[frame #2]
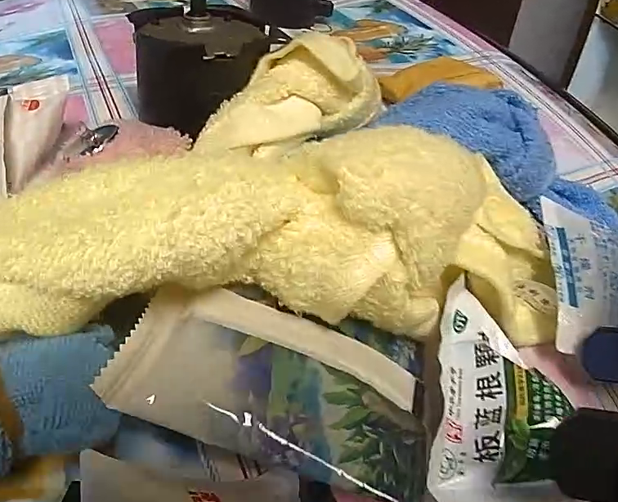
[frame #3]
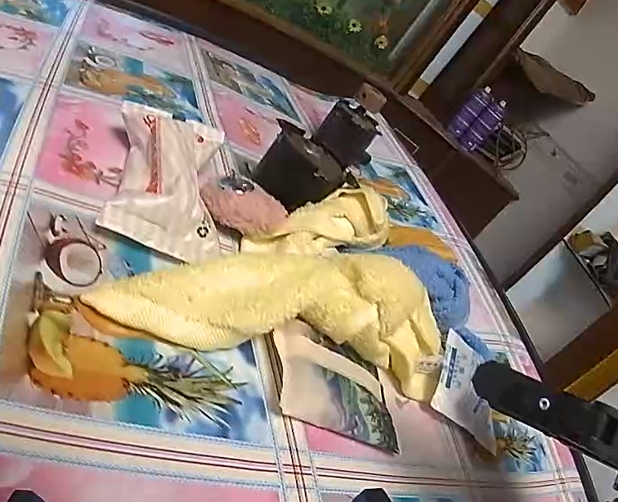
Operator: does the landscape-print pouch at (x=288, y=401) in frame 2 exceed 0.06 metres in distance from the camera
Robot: Yes
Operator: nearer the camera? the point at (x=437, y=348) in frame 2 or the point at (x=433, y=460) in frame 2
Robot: Out of the point at (x=437, y=348) in frame 2 and the point at (x=433, y=460) in frame 2, closest to the camera is the point at (x=433, y=460) in frame 2.
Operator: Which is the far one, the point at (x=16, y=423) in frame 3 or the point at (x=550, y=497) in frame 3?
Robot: For the point at (x=16, y=423) in frame 3 versus the point at (x=550, y=497) in frame 3, the deeper object is the point at (x=550, y=497) in frame 3.
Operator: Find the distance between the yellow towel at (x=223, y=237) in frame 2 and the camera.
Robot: The range from the camera to the yellow towel at (x=223, y=237) in frame 2 is 0.122 metres.
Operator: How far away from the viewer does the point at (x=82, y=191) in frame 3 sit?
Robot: The scene depth at the point at (x=82, y=191) in frame 3 is 0.271 metres.
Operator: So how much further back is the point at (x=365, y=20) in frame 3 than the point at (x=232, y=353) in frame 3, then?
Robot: The front-to-back separation from the point at (x=232, y=353) in frame 3 back to the point at (x=365, y=20) in frame 3 is 1.239 metres.
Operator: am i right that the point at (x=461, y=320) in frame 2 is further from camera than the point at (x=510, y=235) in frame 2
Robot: No
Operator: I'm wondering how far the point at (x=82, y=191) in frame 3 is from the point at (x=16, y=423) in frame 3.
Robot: The distance separating the point at (x=16, y=423) in frame 3 and the point at (x=82, y=191) in frame 3 is roughly 0.157 metres.
